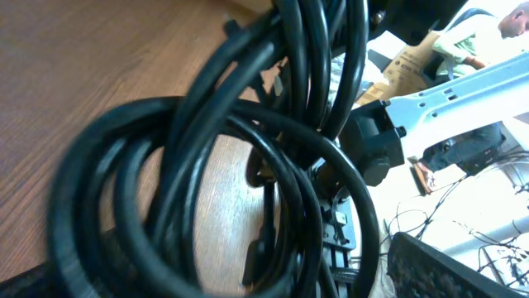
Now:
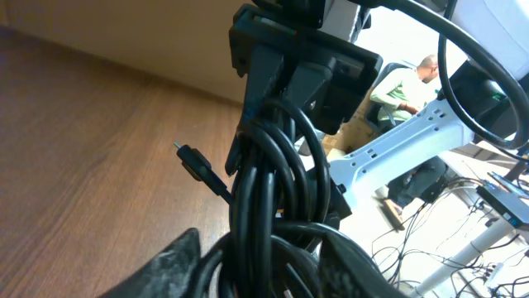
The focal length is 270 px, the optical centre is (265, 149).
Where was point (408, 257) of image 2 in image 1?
[435, 224]
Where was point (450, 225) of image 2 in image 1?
[488, 200]
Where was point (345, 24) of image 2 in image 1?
out of view
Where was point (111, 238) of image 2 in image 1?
hidden
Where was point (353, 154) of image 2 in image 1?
[423, 93]
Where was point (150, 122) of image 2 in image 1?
[187, 34]
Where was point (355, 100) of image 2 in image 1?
moved
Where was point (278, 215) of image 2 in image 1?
moved
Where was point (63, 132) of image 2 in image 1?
[95, 30]
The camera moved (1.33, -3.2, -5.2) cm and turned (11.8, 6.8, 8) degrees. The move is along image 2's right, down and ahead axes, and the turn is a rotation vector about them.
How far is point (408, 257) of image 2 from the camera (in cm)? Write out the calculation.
In image 1: (435, 224)
Lens distortion: small
With the camera's turn undone = (435, 224) rotated by (-11.8, -6.8, -8) degrees = (416, 257)
Shift in x = 416 - 408 = 8 px, too small to triangulate
Estimated depth ≈ 166.1 cm
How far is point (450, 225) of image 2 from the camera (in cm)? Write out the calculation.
In image 1: (488, 200)
Lens distortion: small
With the camera's turn undone = (488, 200) rotated by (-11.8, -6.8, -8) degrees = (456, 224)
Shift in x = 456 - 450 = 6 px, too small to triangulate
Estimated depth ≈ 217.0 cm
